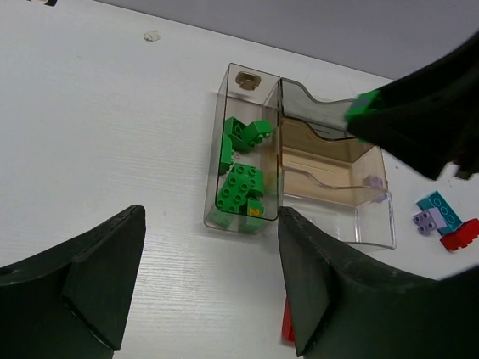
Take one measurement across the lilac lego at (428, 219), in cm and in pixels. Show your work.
True size ≈ 3.1 cm
Opposite edges: (424, 210), (433, 229)
Size in the image = √((433 - 424)² + (229 - 210)²) = 21 px
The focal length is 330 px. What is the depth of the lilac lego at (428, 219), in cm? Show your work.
Distance = focal length · true size / size in the image = 330 · 3.1 / 21 = 48.7 cm
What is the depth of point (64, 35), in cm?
50.0
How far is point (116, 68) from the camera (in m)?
0.50
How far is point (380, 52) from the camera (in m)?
0.63
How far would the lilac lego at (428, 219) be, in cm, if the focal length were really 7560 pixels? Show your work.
Distance = focal length · true size / size in the image = 7560 · 3.1 / 21 = 1116.0 cm
